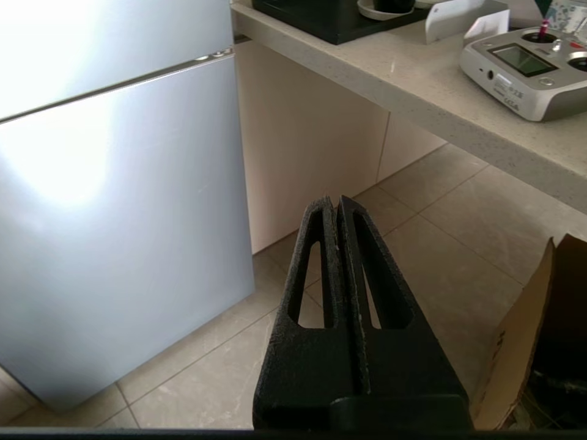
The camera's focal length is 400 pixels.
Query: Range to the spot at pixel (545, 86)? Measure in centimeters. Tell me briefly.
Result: Depth: 45.8 centimetres.
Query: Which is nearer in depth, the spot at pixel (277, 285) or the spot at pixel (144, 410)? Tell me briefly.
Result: Closer: the spot at pixel (144, 410)
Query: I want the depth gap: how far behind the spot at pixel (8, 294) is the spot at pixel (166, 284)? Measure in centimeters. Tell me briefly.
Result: 25.2 centimetres more distance.
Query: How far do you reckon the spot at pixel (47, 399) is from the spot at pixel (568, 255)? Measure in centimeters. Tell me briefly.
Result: Best guess: 131.8 centimetres.
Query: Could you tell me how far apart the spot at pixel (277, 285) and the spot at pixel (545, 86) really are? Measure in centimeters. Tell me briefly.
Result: About 99.8 centimetres apart.
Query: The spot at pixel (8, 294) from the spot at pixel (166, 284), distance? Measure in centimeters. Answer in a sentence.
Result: My estimate is 32.8 centimetres.
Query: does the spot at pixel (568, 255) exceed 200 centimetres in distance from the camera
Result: no
